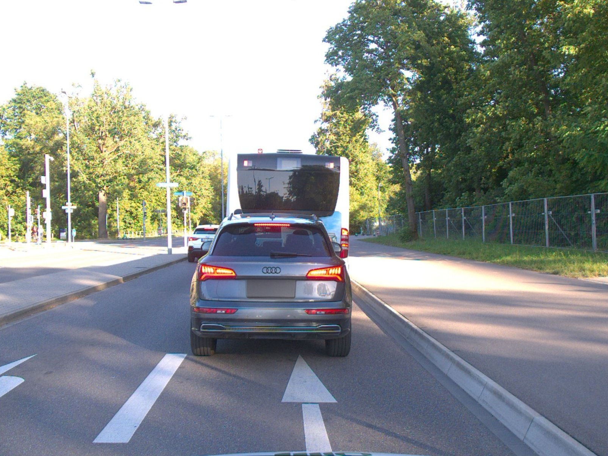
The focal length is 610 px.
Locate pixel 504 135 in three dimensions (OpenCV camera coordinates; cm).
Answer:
(939, -411, 2892)

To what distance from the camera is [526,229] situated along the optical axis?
28.1m

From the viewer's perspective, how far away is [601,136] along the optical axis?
62.2ft

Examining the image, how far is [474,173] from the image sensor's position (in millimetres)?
35403

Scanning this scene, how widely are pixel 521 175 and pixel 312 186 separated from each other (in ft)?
61.6

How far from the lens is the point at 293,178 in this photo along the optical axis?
40.5 feet

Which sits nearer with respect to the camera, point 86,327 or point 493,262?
point 86,327

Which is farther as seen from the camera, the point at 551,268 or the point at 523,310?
the point at 551,268

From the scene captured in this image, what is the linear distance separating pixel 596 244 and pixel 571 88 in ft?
18.3

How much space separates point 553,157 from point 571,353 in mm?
22967

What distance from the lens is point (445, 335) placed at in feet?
25.3

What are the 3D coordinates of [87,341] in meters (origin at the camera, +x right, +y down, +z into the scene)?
(-2.88, 1.44, 8.11)

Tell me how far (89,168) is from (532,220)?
187 feet

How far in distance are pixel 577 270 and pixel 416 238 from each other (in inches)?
938

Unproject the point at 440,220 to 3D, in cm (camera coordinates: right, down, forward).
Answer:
(903, -48, 4084)

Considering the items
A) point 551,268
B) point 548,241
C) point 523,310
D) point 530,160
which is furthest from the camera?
point 530,160

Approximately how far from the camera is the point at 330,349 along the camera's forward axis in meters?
7.13

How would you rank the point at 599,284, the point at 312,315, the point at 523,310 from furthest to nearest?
the point at 599,284 → the point at 523,310 → the point at 312,315

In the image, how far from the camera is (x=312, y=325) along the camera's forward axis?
258 inches

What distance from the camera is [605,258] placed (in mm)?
17251

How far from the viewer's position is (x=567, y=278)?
13.9 metres

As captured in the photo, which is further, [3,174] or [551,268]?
[3,174]

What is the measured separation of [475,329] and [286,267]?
2933 mm
